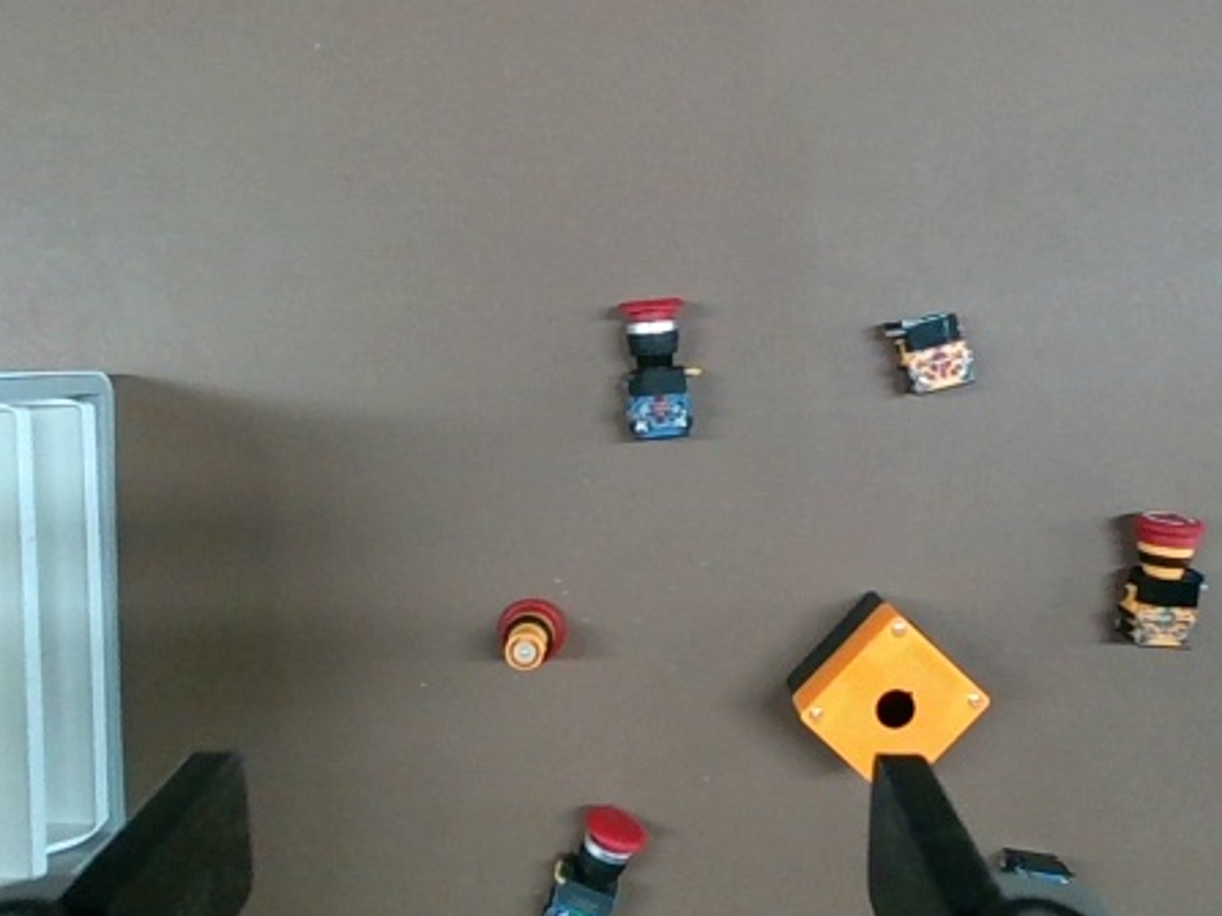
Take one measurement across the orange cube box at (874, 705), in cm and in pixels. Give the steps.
Actual size ≈ 7.8 cm
Edge pixels: (834, 749), (933, 643)
Apparent size = sqrt((933 - 834)^2 + (749 - 643)^2) = 145 px
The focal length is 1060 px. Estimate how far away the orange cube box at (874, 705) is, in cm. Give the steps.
Depth = focal length * actual size / apparent size = 1060 * 7.8 / 145 = 57.0 cm
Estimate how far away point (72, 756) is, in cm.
59.0
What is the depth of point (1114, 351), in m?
0.622
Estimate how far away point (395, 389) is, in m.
0.617
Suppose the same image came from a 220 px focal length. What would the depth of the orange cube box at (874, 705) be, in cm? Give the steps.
Depth = focal length * actual size / apparent size = 220 * 7.8 / 145 = 11.8 cm
